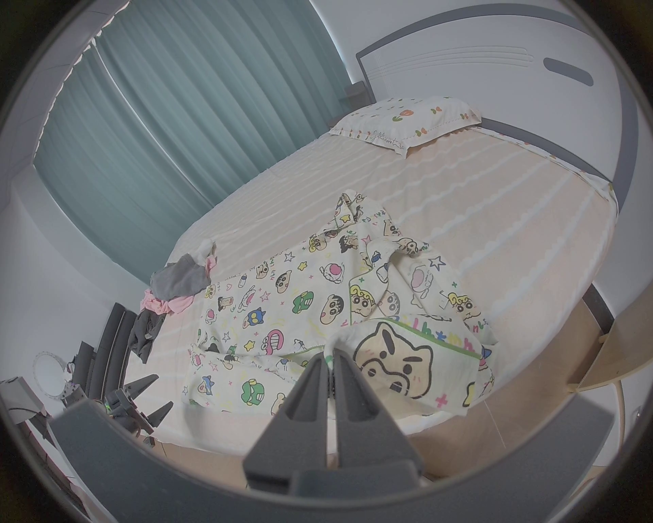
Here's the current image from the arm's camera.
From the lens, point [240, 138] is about 1.174 m away.
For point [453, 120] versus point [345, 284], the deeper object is point [453, 120].
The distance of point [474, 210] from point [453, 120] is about 0.456 m.
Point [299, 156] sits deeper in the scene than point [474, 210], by 0.708 m.
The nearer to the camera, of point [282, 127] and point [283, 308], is point [283, 308].
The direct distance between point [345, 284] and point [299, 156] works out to 0.980 m.
